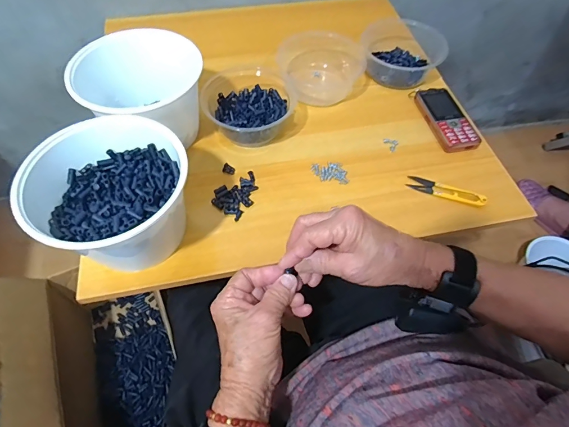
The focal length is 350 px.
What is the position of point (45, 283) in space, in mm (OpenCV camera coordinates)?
(-482, 141, 716)

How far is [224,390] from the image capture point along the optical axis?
315 mm

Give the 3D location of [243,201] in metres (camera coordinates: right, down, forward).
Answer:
(-0.056, -0.016, 0.482)

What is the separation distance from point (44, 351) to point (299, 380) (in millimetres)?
502

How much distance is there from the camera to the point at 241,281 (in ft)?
1.213

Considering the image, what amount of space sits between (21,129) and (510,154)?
57.17 inches

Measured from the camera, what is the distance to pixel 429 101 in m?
0.577

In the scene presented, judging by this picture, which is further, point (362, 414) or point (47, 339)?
point (47, 339)

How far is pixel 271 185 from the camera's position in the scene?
501 mm

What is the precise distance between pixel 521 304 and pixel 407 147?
0.967 ft

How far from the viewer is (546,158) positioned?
1.206 m

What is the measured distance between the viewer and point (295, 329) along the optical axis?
59.2 centimetres

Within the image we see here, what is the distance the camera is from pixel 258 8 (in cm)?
75.0

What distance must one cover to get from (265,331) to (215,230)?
0.178m

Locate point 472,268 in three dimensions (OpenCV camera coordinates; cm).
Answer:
(17.8, 5.2, 33.6)

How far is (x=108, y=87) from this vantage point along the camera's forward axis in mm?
527

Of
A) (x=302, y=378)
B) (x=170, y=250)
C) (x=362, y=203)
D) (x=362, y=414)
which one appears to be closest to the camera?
(x=362, y=414)

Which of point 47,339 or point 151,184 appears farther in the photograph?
point 47,339

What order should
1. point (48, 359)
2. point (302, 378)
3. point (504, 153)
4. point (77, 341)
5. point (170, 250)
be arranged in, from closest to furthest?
point (302, 378) → point (170, 250) → point (48, 359) → point (77, 341) → point (504, 153)

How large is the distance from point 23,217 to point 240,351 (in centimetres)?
24.0

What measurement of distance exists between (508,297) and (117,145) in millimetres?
451

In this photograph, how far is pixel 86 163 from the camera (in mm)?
425

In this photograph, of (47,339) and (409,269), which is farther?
(47,339)
